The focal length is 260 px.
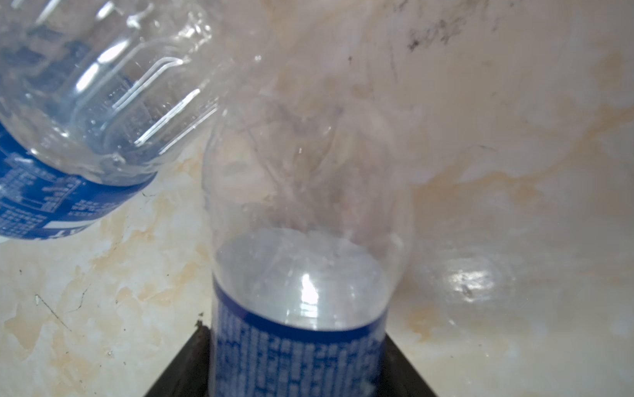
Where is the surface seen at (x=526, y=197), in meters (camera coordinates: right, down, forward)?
(0.073, -0.001, 0.101)

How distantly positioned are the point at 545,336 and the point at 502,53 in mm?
97

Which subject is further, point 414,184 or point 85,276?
point 85,276

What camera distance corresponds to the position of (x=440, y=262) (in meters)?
0.110

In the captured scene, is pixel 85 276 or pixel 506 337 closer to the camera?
pixel 506 337

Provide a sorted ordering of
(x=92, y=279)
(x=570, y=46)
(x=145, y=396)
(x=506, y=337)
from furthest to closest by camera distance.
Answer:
1. (x=92, y=279)
2. (x=506, y=337)
3. (x=570, y=46)
4. (x=145, y=396)

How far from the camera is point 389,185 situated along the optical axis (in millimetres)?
107

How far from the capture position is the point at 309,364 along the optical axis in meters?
0.063

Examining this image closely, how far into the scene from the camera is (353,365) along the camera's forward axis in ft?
0.223

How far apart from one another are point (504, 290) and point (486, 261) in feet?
0.039

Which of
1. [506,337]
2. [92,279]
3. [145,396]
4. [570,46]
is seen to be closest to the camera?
[145,396]

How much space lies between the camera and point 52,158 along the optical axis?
2.51 inches

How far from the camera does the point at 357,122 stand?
10.5cm

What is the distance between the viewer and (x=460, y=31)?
9.4 cm

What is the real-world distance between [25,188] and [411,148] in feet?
0.416

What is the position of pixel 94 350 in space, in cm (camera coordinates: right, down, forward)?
(-14.4, 9.2, 15.6)

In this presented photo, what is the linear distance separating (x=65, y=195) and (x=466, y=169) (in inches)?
5.37

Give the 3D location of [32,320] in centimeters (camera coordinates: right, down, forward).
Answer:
(-20.0, 8.1, 16.3)

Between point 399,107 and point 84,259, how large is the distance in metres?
0.189

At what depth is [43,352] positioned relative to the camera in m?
0.166

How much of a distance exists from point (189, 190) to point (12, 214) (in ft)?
0.202

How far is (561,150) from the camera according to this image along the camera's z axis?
0.317 feet

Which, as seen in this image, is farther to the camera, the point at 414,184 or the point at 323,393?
the point at 414,184
